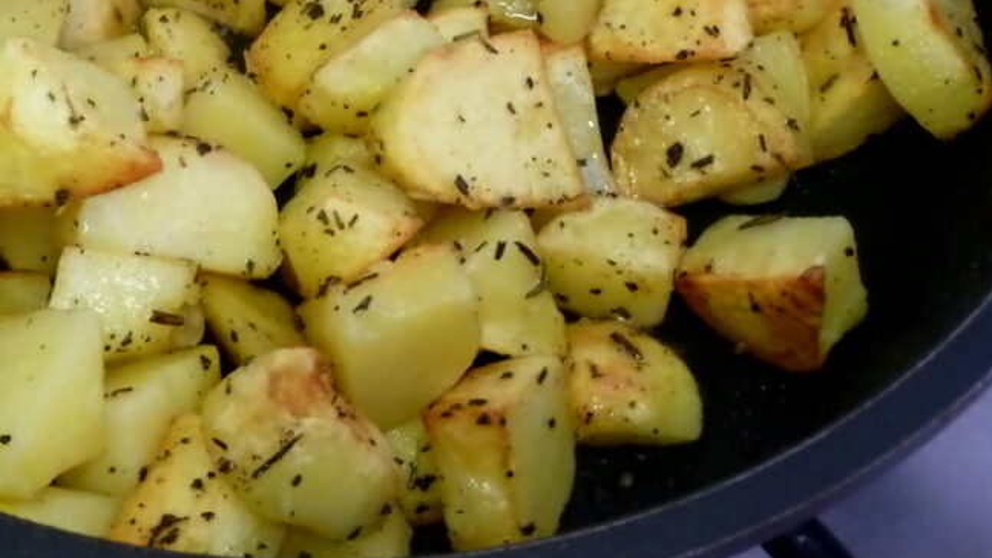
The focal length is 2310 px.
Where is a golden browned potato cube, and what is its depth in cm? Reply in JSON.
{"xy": [479, 128], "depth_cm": 38.3}
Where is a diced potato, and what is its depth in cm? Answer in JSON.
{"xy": [34, 129], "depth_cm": 36.6}
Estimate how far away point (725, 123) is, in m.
0.397
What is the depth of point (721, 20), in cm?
39.3
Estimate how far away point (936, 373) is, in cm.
31.7
